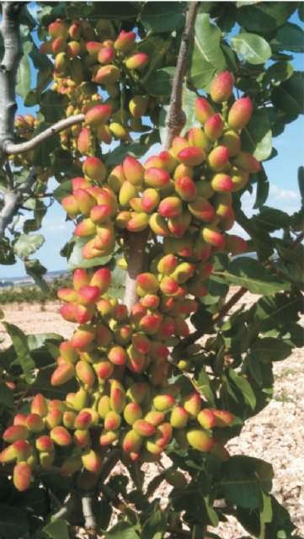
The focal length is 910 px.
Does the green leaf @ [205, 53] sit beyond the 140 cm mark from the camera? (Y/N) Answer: N
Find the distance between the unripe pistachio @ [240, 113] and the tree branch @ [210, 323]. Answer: 22.2 cm
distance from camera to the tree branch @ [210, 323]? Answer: 77.2 cm
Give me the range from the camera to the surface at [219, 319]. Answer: 77.4 cm
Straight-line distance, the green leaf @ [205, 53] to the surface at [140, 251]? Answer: 14.8 cm
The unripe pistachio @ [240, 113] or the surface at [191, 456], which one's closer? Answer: the unripe pistachio @ [240, 113]
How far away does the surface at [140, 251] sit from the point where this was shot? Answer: 64.5 cm
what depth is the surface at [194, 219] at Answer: 62.6 cm
